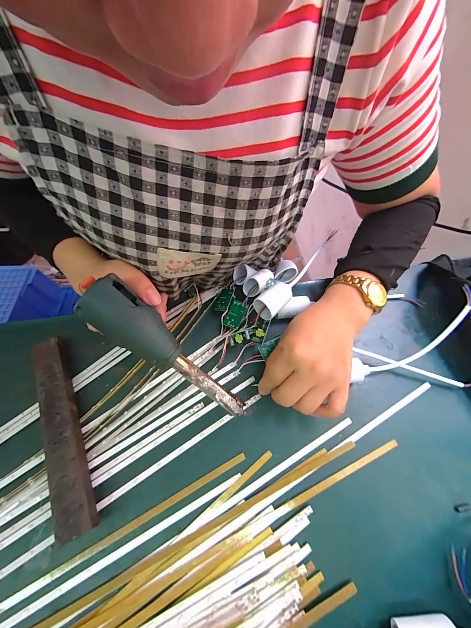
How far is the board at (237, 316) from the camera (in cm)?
30.6
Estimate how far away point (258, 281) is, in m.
0.305
